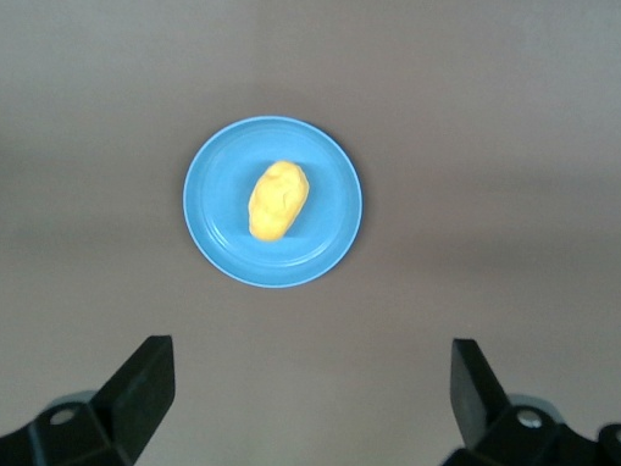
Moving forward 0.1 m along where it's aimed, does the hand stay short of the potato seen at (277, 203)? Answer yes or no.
Yes.
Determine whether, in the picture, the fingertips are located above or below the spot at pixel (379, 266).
In the picture, the fingertips are below the spot at pixel (379, 266).
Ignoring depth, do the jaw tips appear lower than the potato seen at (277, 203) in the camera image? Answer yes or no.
Yes.
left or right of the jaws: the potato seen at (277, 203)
I'm going with left.
